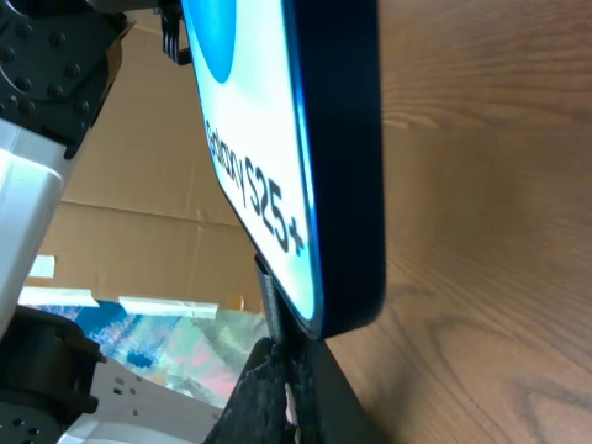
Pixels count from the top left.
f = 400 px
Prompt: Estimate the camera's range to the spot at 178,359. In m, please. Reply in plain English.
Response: It's roughly 0.981 m from the lens.

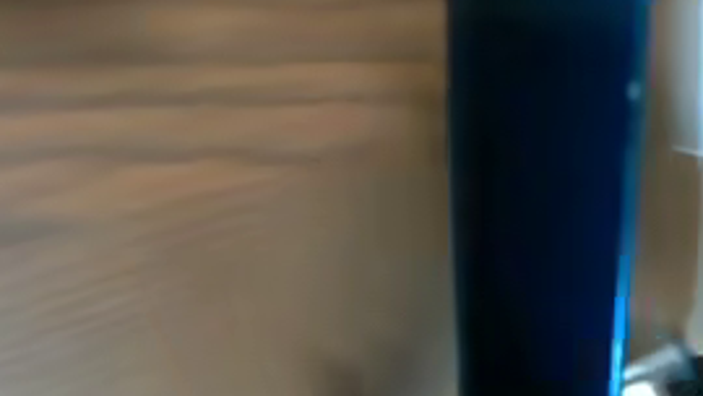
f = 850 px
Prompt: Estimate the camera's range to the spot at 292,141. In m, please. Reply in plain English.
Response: It's roughly 0.302 m from the lens.

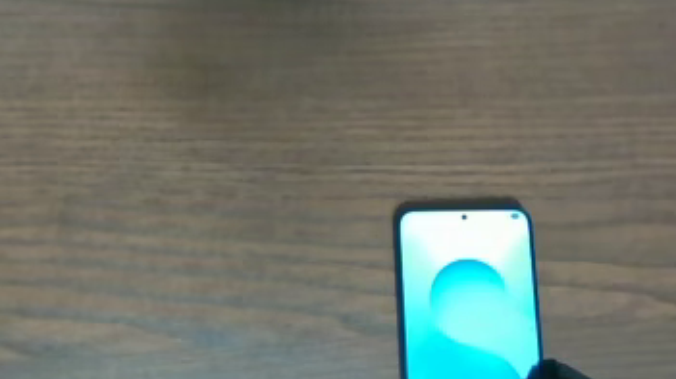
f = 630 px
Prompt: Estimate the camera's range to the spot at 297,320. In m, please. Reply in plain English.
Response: It's roughly 0.337 m from the lens.

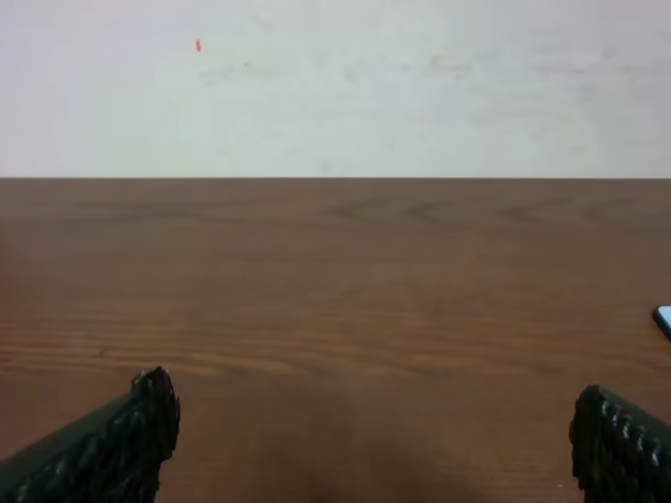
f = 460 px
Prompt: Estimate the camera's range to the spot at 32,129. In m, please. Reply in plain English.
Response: It's roughly 0.625 m from the lens.

